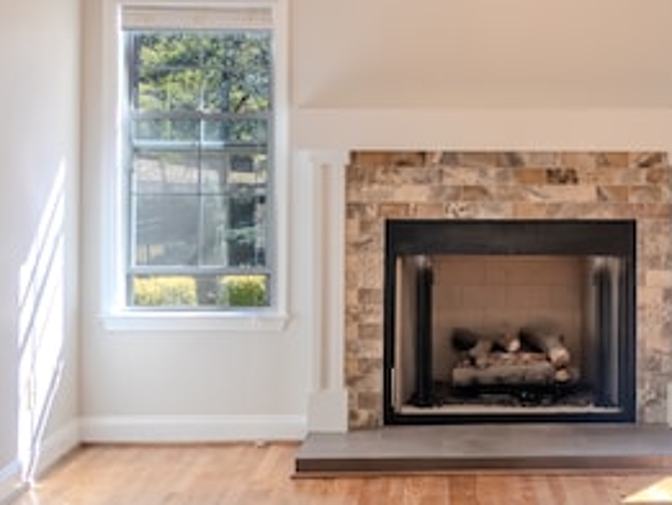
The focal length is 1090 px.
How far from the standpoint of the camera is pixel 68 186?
5.33m

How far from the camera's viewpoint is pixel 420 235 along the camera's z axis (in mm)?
5311

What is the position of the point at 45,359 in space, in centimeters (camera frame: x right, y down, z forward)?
(-123, 45, 511)

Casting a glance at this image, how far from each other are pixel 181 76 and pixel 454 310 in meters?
1.77

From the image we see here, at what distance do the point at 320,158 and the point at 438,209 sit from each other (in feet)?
2.01

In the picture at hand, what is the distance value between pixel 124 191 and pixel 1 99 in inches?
42.9

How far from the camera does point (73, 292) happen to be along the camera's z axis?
5451mm

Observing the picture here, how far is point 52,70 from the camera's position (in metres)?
5.08

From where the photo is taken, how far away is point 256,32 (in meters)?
5.38

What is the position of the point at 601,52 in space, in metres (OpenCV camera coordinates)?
(1.28, -0.96, 5.14)

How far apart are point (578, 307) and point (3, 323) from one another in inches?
105

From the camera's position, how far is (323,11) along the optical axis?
5277mm

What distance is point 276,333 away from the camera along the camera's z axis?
17.9 feet

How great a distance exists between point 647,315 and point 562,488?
105 cm

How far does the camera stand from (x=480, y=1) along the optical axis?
5184mm

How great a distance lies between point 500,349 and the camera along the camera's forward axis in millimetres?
5577

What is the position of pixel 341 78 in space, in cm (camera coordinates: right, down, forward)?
(2, -84, 530)

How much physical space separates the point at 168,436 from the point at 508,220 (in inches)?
75.6

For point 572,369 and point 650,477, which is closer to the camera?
point 650,477

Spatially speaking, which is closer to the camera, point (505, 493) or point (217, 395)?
point (505, 493)
